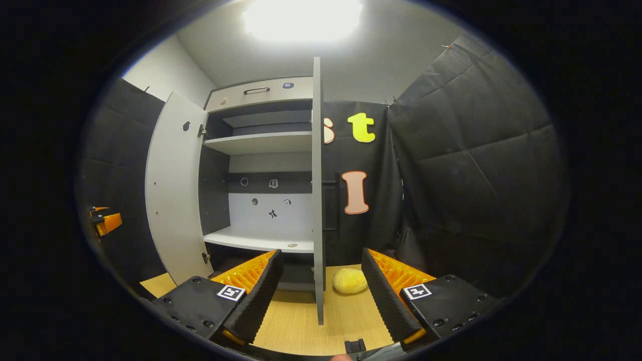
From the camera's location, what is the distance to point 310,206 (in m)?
0.268

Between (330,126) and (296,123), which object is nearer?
(296,123)

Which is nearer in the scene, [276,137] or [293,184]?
[276,137]

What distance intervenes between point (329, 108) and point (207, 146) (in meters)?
0.336

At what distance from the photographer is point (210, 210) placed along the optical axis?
0.694 feet

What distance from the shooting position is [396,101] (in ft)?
1.172

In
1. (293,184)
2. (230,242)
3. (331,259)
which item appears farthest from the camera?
(331,259)

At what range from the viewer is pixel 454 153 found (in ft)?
0.620

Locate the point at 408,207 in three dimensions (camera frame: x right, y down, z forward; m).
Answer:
(0.210, 0.064, 0.352)

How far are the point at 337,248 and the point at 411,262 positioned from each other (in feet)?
0.630

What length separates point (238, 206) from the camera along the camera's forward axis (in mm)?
266

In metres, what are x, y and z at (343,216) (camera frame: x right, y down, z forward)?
(0.051, 0.088, 0.382)

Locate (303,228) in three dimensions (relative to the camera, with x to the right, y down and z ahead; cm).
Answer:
(-3.3, 8.5, 26.4)

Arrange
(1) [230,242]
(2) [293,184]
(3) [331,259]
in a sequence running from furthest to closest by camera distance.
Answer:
1. (3) [331,259]
2. (2) [293,184]
3. (1) [230,242]

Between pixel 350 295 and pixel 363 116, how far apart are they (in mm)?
477

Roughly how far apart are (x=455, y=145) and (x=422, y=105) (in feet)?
0.414

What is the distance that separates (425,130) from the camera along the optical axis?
0.825 feet

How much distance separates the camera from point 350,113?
0.407 metres

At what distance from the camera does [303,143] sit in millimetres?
226

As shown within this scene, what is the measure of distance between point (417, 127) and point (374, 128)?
145 millimetres

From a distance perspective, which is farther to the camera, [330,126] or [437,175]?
[330,126]

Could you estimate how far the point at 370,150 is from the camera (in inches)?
15.64

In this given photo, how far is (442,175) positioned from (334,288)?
28.4cm
